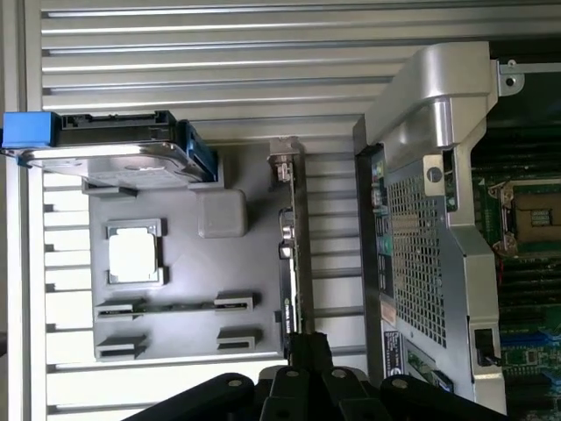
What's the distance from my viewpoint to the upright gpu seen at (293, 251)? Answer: Approximately 0.273 m
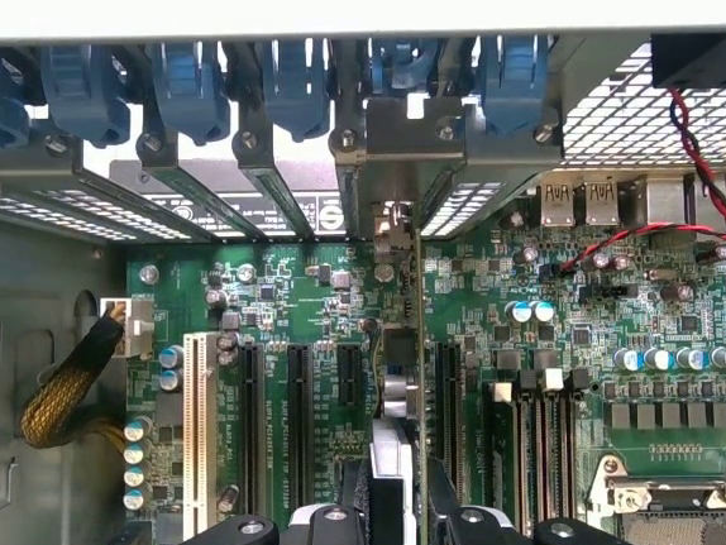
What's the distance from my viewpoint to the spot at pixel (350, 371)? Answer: Approximately 0.204 m
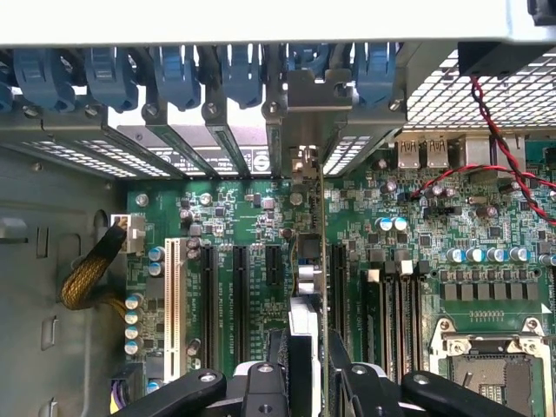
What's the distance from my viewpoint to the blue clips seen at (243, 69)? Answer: Approximately 0.101 m
